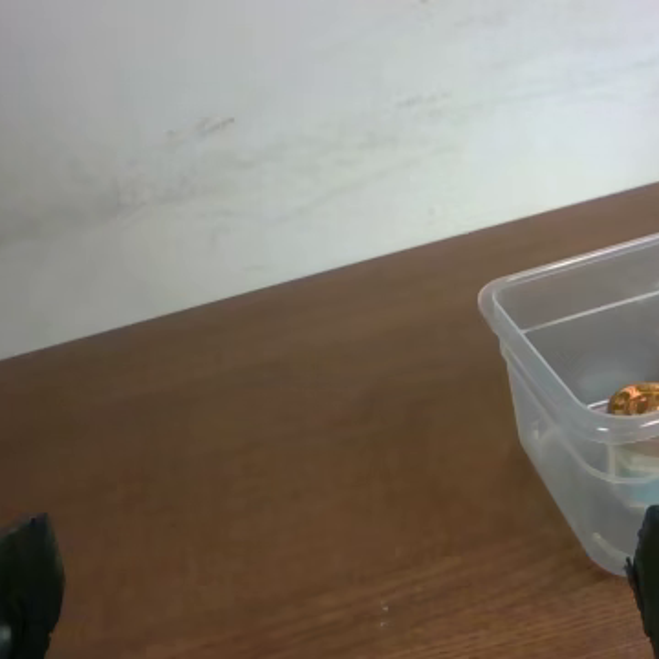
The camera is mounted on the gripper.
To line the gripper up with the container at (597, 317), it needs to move 136 mm right.
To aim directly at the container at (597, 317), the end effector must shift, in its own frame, down.
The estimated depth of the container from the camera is 330 mm.
